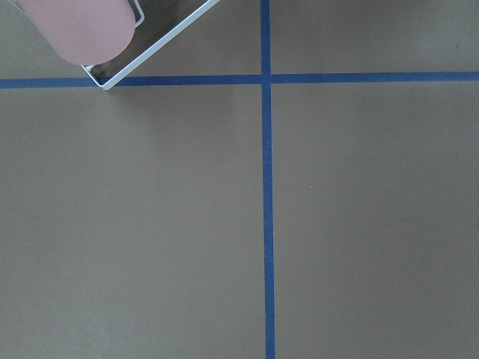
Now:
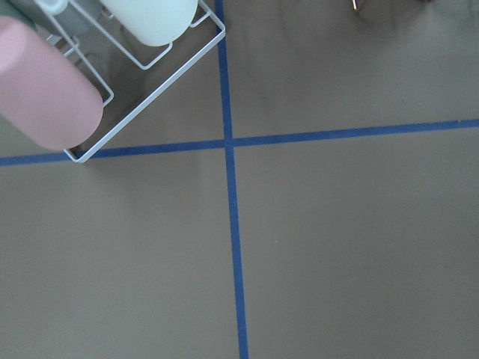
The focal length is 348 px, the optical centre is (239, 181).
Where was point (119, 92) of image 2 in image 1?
[150, 15]
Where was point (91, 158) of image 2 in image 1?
[116, 85]
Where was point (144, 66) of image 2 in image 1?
out of view
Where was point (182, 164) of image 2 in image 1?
[215, 98]
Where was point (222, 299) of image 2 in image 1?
[249, 244]
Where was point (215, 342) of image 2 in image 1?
[238, 288]
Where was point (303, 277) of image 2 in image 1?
[336, 227]
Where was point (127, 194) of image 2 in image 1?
[153, 127]
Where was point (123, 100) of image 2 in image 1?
[154, 24]
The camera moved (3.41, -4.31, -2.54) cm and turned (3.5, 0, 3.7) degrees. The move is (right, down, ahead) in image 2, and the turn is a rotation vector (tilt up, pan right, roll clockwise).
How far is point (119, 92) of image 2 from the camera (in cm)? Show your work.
Match in image 1: (150, 15)
Lens distortion: small
Without the rotation = (150, 15) rotated by (-3.5, 0, -3.7) degrees = (143, 46)
Parallax in y = 46 - 92 = -46 px
Pixels from centre = 46 - 181 = -135 px
Depth = (focal length × move down - pixels from centre × move ahead) / parallax = (348 × (-4.31) - (-135) × (-2.54)) / (-46) = (-1499.88 - 342.9) / (-46) = -1842.78 / (-46) = 40.1 cm
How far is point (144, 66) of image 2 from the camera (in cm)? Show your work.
Match in image 1: out of view, so can't triangulate
Depth by eye ≈ 40.3 cm
